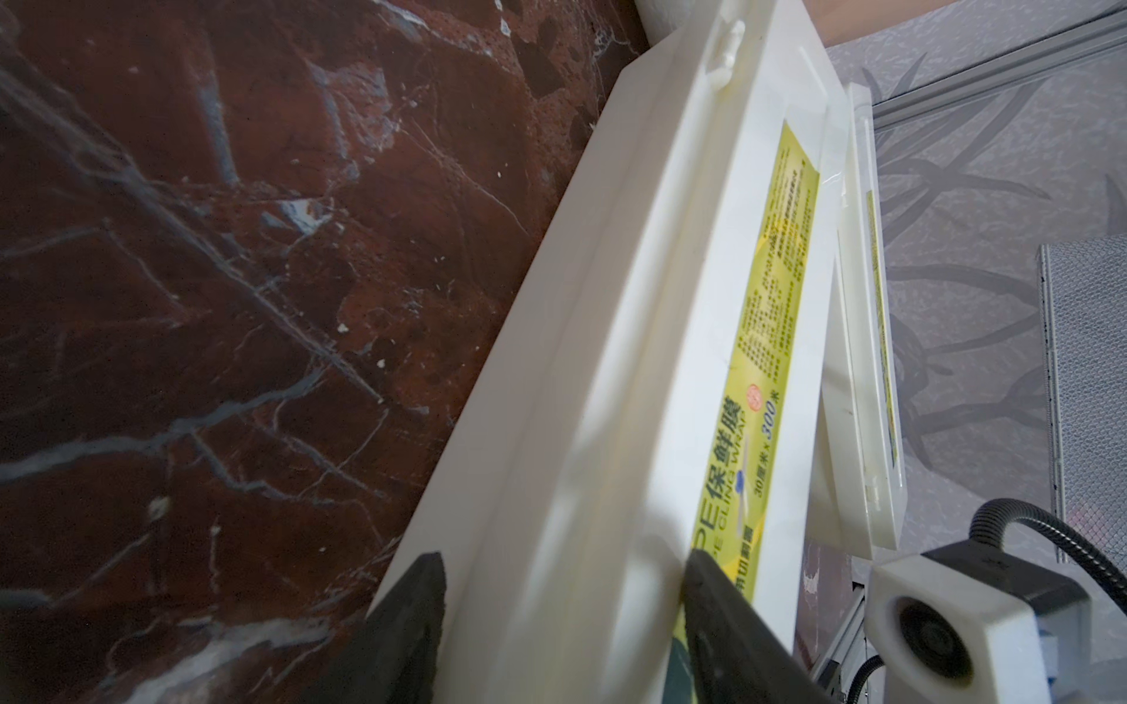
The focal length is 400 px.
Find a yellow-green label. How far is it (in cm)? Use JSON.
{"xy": [874, 243], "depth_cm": 27.6}
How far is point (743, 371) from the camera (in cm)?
11.6
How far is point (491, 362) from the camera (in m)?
0.151
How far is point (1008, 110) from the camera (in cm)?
57.5
